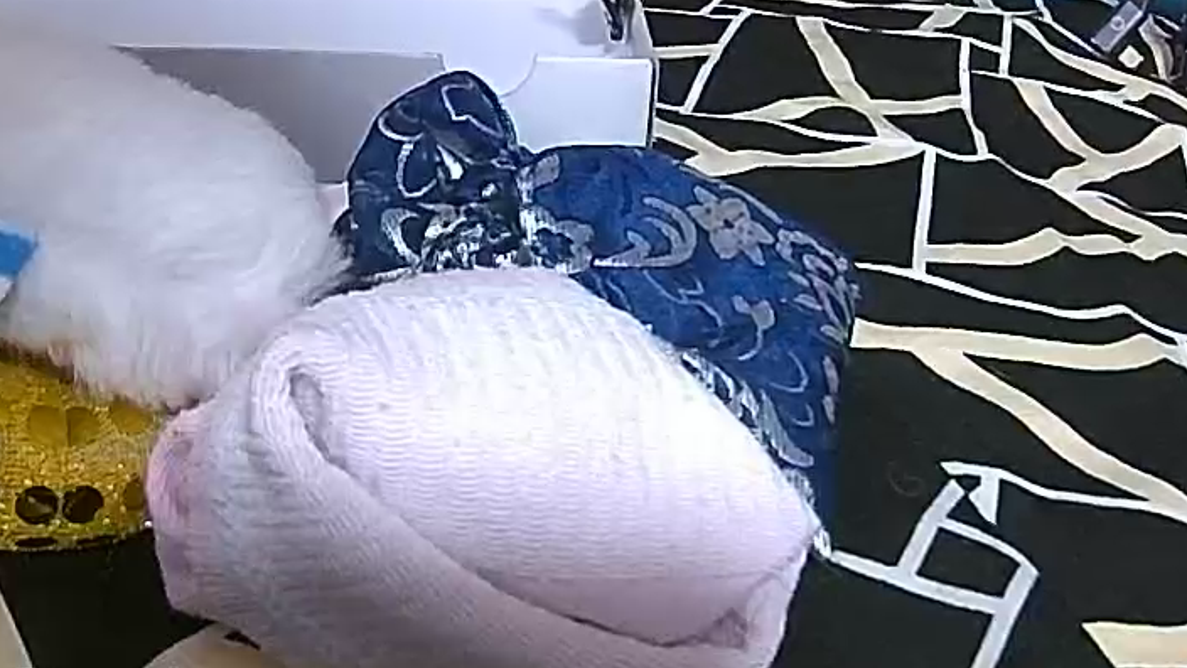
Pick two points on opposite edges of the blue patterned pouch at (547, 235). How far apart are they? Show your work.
Actual span ≈ 8.7 cm
Edges: (360, 143), (838, 379)
Apparent span = sqrt((838 - 360)^2 + (379 - 143)^2) = 533 px
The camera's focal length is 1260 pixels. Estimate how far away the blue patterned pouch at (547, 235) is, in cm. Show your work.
Depth = focal length * actual span / apparent span = 1260 * 8.7 / 533 = 20.6 cm
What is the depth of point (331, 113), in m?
0.28
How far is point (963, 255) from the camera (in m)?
0.28
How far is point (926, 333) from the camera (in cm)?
24.6
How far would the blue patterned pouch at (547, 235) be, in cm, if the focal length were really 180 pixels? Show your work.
Depth = focal length * actual span / apparent span = 180 * 8.7 / 533 = 2.9 cm
